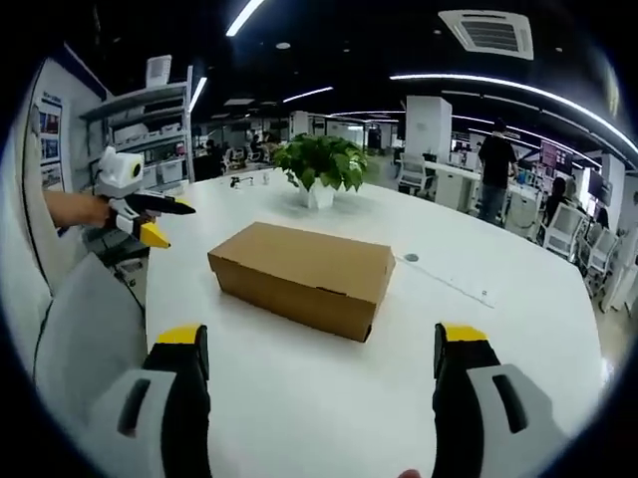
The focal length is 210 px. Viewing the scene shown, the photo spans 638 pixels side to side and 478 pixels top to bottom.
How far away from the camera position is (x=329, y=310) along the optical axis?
27.5 centimetres

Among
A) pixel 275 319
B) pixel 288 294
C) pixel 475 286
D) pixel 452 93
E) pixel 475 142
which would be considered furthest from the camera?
pixel 475 142

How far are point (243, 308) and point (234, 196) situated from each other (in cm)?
80.9

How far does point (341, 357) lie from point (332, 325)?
0.165 ft

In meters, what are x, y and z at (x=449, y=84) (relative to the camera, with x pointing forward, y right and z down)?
(3.144, 2.942, -3.449)

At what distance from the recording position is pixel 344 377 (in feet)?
0.750

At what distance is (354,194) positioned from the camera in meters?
1.023

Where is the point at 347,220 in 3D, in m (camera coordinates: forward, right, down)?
(0.715, 0.095, -0.051)

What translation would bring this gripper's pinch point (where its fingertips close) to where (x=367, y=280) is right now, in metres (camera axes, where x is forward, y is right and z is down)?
(0.153, 0.054, 0.007)

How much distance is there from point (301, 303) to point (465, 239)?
23.76 inches

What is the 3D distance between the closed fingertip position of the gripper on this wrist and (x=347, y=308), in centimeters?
14.0

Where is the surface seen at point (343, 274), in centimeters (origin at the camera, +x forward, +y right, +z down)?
(29.3, 3.3, 5.5)

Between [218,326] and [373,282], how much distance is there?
258mm

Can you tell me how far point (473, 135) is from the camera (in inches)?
180.05

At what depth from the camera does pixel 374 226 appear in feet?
2.216

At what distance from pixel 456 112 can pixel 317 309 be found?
683.5cm

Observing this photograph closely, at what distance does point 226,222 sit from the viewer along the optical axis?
702 millimetres

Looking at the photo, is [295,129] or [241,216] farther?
[295,129]

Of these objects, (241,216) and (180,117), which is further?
(180,117)

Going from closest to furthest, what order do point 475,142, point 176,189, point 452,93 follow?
point 176,189
point 452,93
point 475,142

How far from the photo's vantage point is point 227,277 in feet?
1.134

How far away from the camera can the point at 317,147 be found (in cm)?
67.8

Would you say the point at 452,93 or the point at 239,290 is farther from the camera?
the point at 452,93

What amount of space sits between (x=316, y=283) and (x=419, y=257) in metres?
0.346

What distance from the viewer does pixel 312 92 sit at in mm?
4752

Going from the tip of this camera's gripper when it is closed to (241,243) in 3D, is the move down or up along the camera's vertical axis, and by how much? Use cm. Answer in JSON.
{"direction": "up", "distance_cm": 4.0}

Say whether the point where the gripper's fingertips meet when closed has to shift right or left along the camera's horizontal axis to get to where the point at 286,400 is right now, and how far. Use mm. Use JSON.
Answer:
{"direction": "left", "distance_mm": 52}
